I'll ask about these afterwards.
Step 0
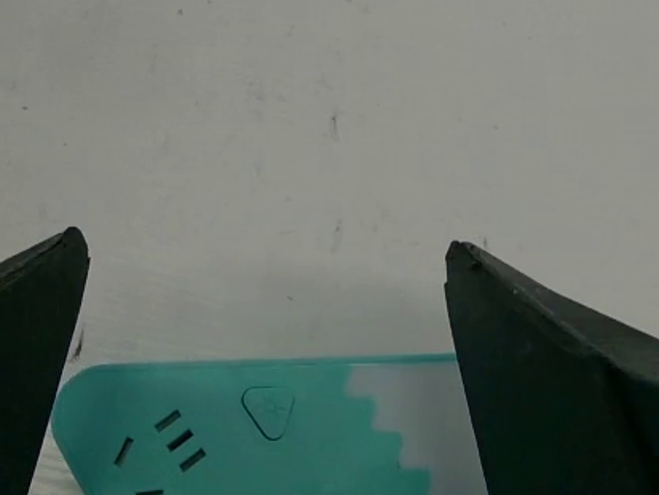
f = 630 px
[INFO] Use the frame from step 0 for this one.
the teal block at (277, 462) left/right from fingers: Right: 0.1 in.
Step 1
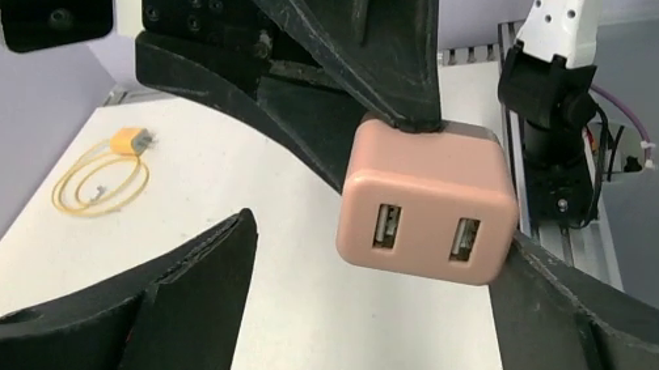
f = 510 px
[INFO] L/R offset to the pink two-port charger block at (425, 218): Right: 0.6 in.
